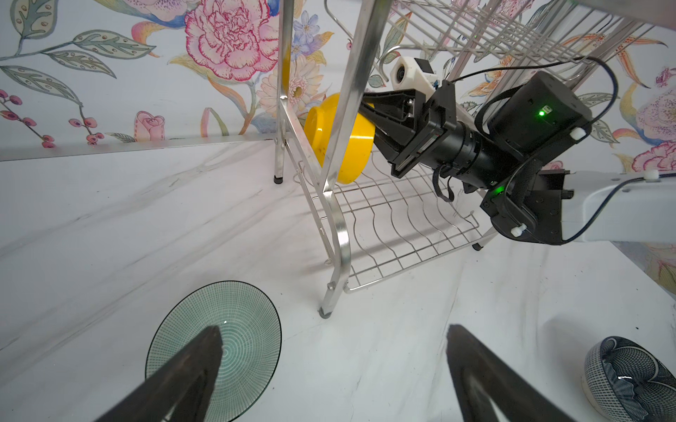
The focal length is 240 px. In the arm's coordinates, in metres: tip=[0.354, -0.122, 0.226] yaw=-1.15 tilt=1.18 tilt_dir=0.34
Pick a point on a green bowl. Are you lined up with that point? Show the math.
Green bowl: at (231, 305)
Going straight down, the gripper lands at: (293, 393)
Offset right in the image ≈ -0.078 m
Offset up in the image ≈ 0.070 m
Image right, in the arm's axes = (cos(yaw), sin(yaw)) = (cos(-1.15), sin(-1.15)) = (0.408, -0.913)
Image up, in the arm's axes = (-sin(yaw), cos(yaw)) = (0.913, 0.408)
Move = offset right * image right + offset up * image up = -0.078 * (0.408, -0.913) + 0.070 * (0.913, 0.408) = (0.032, 0.100) m
Goal = tip + move = (0.354, -0.122) + (0.032, 0.100) = (0.386, -0.022) m
Distance to move = sqrt(0.032^2 + 0.100^2) = 0.105 m
Lined up (within 0.02 m)? 0.105 >= 0.02, so no
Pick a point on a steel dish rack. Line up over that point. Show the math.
Steel dish rack: at (386, 226)
Going straight down, the gripper lands at: (293, 393)
Offset right in the image ≈ 0.140 m
Offset up in the image ≈ 0.227 m
Image right, in the arm's axes = (cos(yaw), sin(yaw)) = (cos(-1.15), sin(-1.15)) = (0.408, -0.913)
Image up, in the arm's axes = (-sin(yaw), cos(yaw)) = (0.913, 0.408)
Move = offset right * image right + offset up * image up = 0.140 * (0.408, -0.913) + 0.227 * (0.913, 0.408) = (0.264, -0.035) m
Goal = tip + move = (0.354, -0.122) + (0.264, -0.035) = (0.618, -0.157) m
Distance to move = sqrt(0.264^2 + (-0.035)^2) = 0.266 m
Lined up to begin with (within 0.02 m)? 0.266 >= 0.02, so no
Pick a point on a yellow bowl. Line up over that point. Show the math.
Yellow bowl: at (322, 113)
Going straight down, the gripper lands at: (293, 393)
Offset right in the image ≈ -0.003 m
Offset up in the image ≈ 0.233 m
Image right, in the arm's axes = (cos(yaw), sin(yaw)) = (cos(-1.15), sin(-1.15)) = (0.408, -0.913)
Image up, in the arm's axes = (-sin(yaw), cos(yaw)) = (0.913, 0.408)
Move = offset right * image right + offset up * image up = -0.003 * (0.408, -0.913) + 0.233 * (0.913, 0.408) = (0.212, 0.098) m
Goal = tip + move = (0.354, -0.122) + (0.212, 0.098) = (0.566, -0.024) m
Distance to move = sqrt(0.212^2 + 0.098^2) = 0.234 m
Lined up to begin with (within 0.02 m)? 0.234 >= 0.02, so no
